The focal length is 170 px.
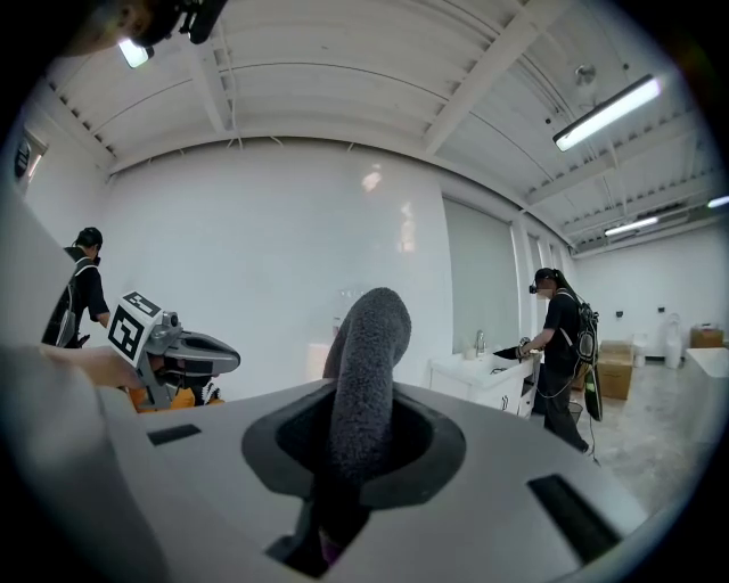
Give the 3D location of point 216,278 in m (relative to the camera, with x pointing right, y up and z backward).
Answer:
(-1.039, 0.106, -1.004)

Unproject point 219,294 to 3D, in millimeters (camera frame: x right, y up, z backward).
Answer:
(-1008, -7, -999)

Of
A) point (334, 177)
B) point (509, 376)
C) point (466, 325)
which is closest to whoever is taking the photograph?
point (509, 376)

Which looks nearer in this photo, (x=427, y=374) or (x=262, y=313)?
(x=262, y=313)

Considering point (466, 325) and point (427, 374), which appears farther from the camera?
point (466, 325)

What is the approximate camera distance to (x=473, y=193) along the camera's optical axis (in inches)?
66.88

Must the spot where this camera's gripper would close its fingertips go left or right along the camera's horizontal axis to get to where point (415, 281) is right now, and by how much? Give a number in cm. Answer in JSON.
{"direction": "right", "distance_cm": 42.0}

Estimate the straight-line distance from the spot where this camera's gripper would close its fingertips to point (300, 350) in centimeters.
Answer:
112.5

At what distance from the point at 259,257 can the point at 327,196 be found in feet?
2.322

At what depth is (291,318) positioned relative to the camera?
3.619 feet

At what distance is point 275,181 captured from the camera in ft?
3.835

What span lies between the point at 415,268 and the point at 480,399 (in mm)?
1045

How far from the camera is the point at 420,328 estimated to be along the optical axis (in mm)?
1316

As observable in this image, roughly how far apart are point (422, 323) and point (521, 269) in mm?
1949

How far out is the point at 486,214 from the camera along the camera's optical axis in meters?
1.931

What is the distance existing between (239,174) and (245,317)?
1199 millimetres

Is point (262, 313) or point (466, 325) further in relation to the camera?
point (466, 325)

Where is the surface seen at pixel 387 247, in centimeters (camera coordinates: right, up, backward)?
(19.0, 35.9, -131.9)

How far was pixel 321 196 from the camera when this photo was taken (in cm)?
124.3

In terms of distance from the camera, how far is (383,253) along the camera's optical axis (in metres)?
1.305

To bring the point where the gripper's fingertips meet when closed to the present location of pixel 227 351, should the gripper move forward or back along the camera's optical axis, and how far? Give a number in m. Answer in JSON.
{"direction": "forward", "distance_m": 0.114}

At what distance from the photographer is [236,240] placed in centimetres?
106.2

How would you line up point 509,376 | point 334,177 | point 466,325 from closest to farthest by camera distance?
point 509,376 → point 334,177 → point 466,325

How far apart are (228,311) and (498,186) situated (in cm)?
301.2

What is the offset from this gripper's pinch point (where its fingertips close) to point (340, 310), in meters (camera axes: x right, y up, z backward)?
(-0.108, -0.030, -0.721)

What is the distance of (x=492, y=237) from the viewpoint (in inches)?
74.57

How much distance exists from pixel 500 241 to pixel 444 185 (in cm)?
112.9
